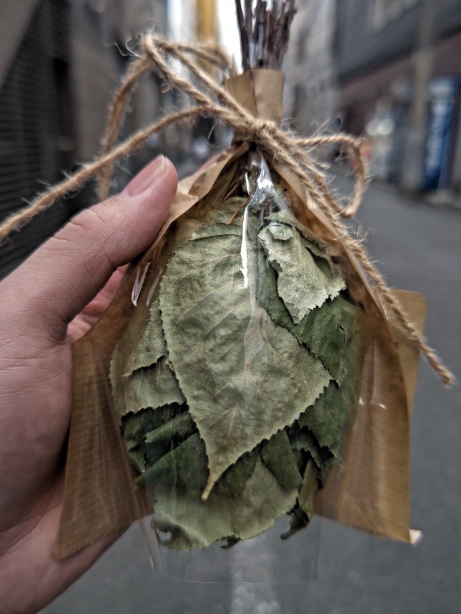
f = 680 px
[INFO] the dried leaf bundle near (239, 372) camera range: 199 mm.
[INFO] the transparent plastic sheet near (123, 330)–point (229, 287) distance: 48 mm.
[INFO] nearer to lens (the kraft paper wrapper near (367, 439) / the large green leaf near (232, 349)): The large green leaf.
